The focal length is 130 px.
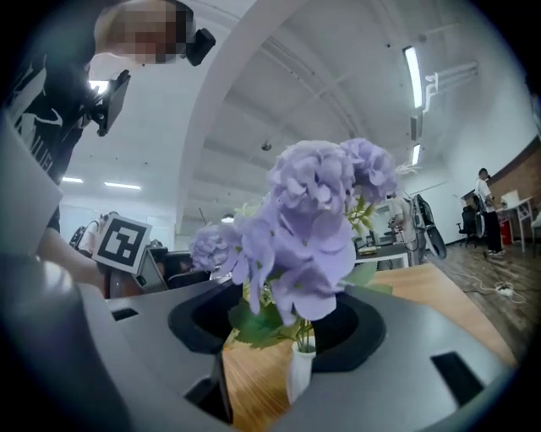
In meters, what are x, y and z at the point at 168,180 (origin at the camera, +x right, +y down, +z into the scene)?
(-3.535, -1.213, 3.607)

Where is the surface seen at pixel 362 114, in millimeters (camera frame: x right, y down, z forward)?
(2088, -2340, 2111)

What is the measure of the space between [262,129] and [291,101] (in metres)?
0.903

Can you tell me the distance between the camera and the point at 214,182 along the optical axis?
14.630 ft

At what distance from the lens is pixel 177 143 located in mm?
2502

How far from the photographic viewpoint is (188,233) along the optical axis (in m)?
5.604

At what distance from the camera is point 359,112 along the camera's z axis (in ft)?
6.824

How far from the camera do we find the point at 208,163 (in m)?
3.464

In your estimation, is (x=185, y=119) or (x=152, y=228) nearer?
(x=185, y=119)

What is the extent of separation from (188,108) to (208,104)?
71.66 inches

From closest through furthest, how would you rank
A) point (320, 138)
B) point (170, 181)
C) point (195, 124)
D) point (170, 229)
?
point (195, 124), point (320, 138), point (170, 181), point (170, 229)

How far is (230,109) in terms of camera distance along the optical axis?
2029mm

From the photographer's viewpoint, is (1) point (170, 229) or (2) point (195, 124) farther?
(1) point (170, 229)

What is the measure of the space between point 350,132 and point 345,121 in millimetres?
461

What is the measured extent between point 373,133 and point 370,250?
3.301m

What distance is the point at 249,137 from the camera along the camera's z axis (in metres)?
2.811

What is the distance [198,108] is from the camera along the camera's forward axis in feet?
2.735
